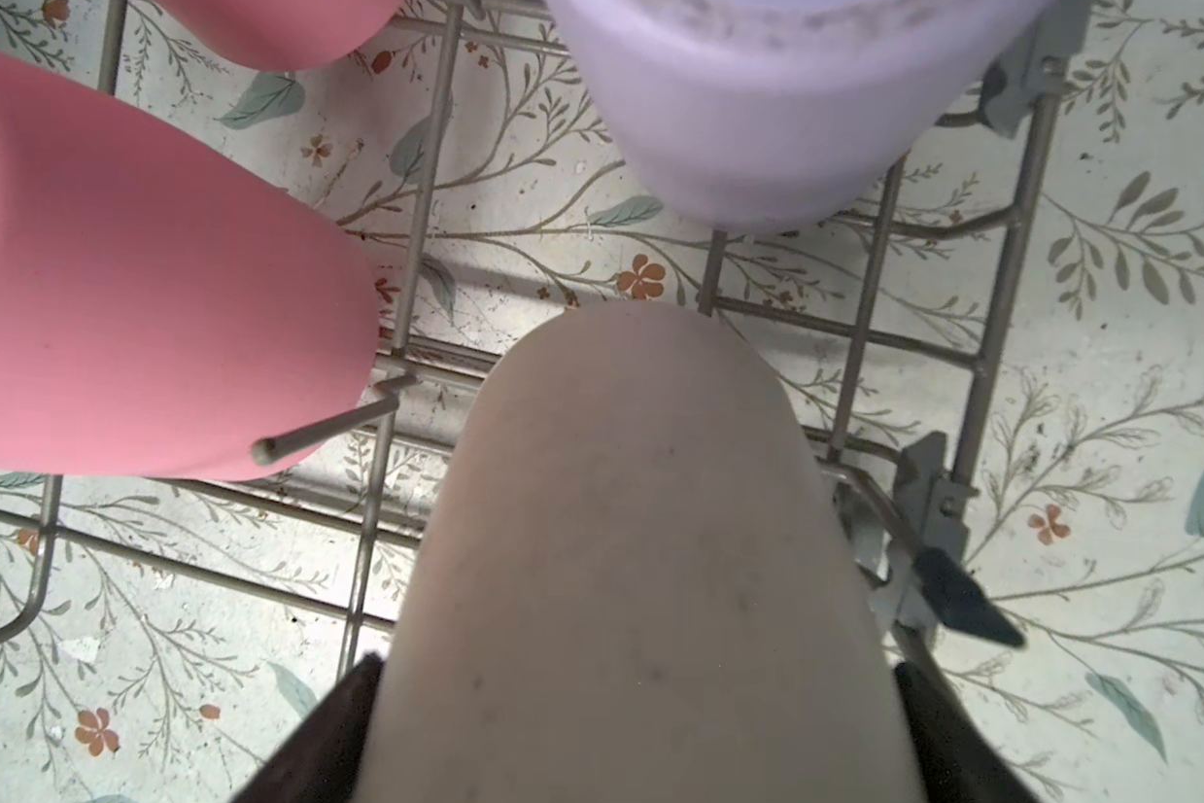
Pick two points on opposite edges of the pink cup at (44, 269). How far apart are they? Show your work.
Real span ≈ 6.5 cm
Endpoints: (4, 467), (81, 87)
Apparent span = √((81 - 4)² + (467 - 87)²) = 388 px
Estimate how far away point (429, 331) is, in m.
0.23
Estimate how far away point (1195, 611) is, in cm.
20.8
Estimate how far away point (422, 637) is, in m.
0.07
